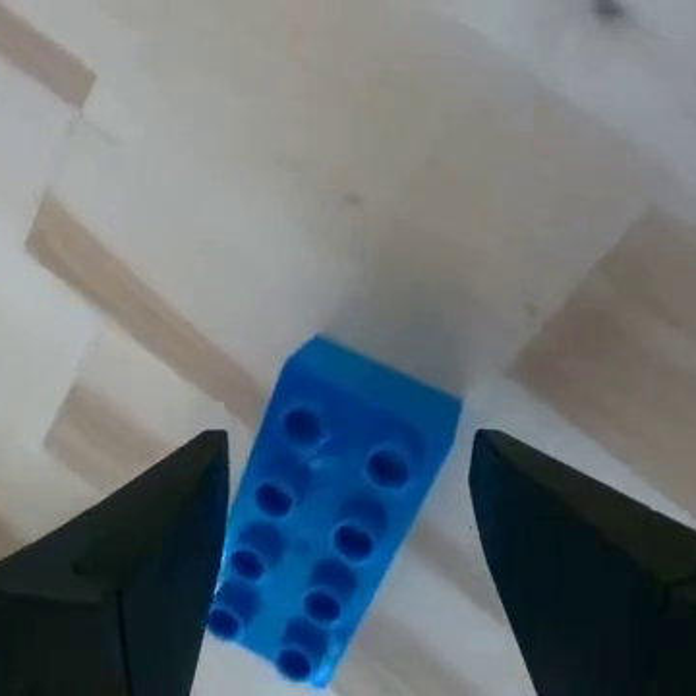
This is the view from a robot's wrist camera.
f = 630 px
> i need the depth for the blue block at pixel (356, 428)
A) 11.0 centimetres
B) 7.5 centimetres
A)
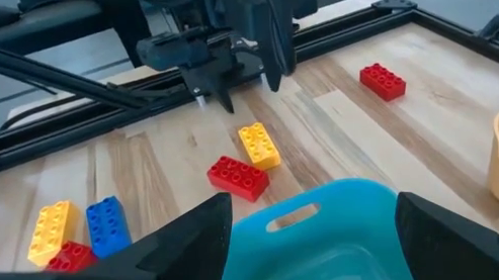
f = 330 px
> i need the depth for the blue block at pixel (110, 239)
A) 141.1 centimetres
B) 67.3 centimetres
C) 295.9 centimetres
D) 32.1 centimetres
D)
